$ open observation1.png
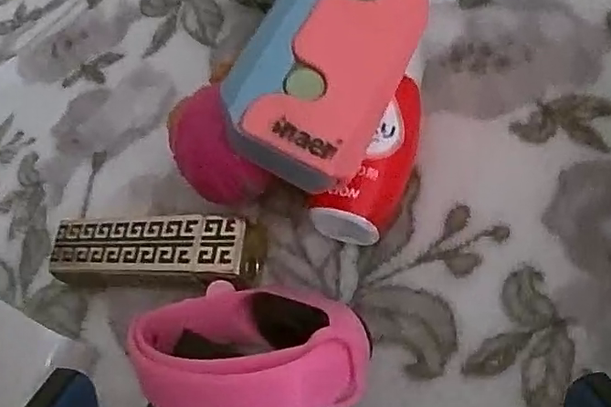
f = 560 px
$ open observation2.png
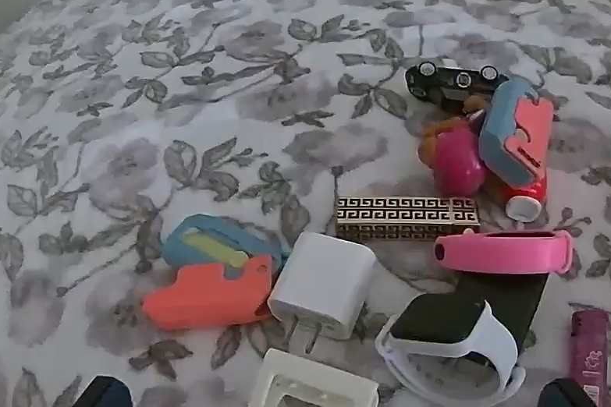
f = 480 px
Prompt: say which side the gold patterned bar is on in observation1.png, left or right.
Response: Left.

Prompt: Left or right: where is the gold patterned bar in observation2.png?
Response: Right.

